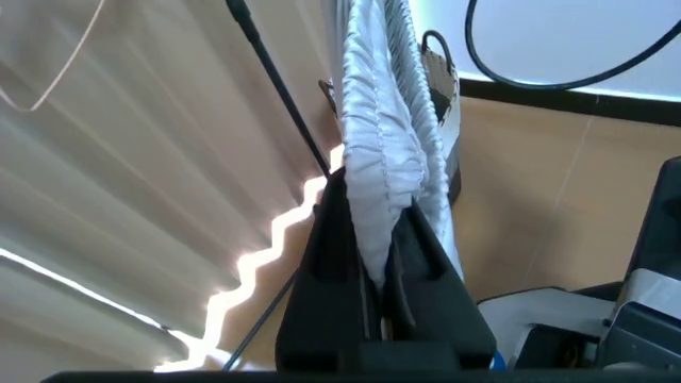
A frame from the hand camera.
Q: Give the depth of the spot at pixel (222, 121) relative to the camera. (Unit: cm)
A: approximately 103 centimeters
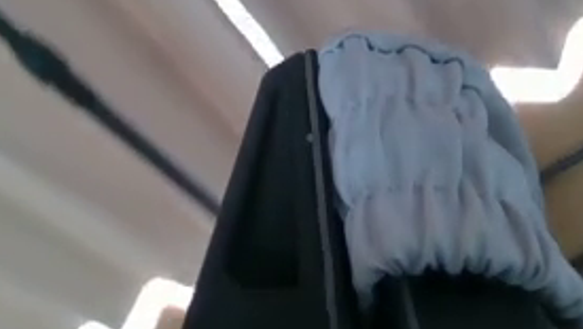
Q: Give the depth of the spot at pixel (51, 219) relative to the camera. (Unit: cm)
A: approximately 124 centimeters
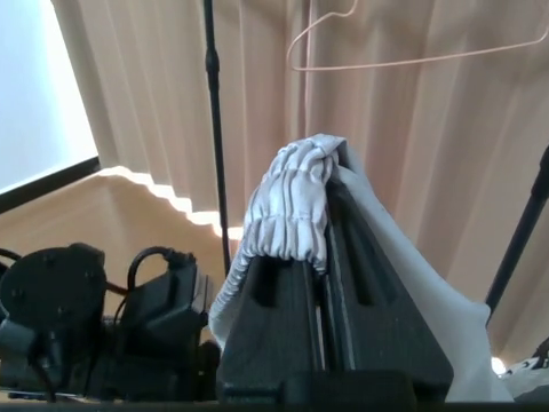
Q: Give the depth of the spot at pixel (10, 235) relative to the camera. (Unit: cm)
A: approximately 171 centimeters
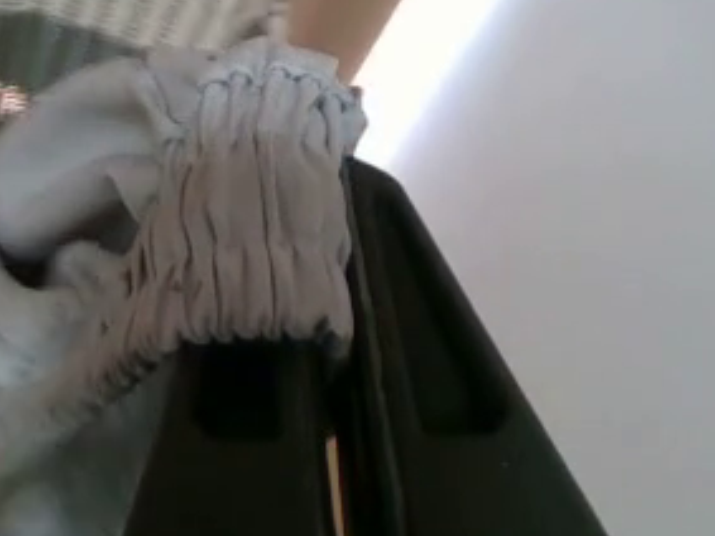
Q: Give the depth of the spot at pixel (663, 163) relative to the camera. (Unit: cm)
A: approximately 83 centimeters
